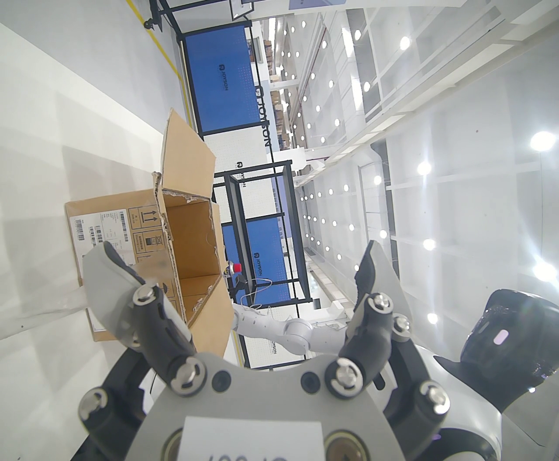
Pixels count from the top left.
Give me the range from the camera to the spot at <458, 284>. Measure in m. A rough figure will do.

3.85 meters

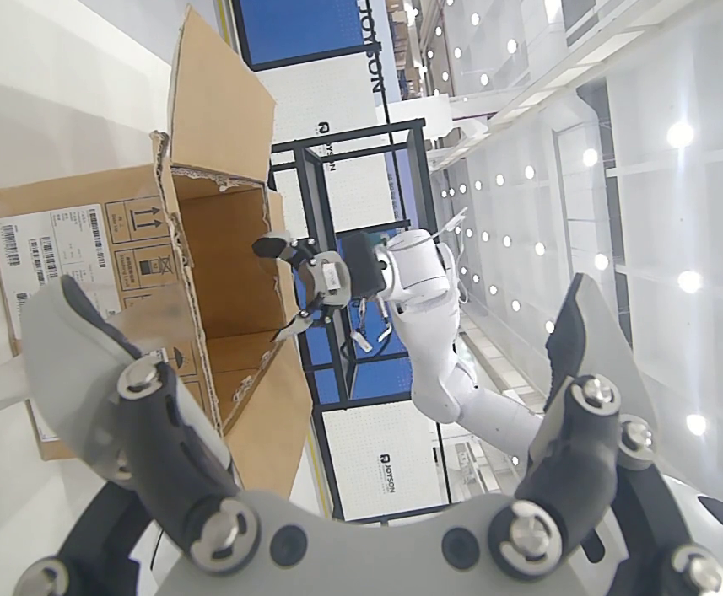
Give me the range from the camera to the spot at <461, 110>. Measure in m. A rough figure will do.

5.12 meters

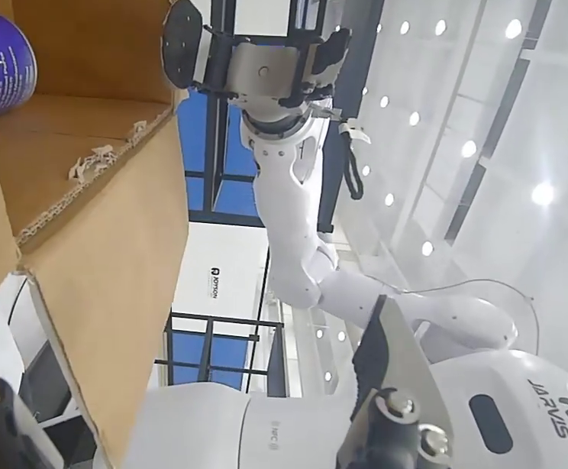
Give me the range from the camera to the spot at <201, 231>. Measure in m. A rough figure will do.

3.19 meters

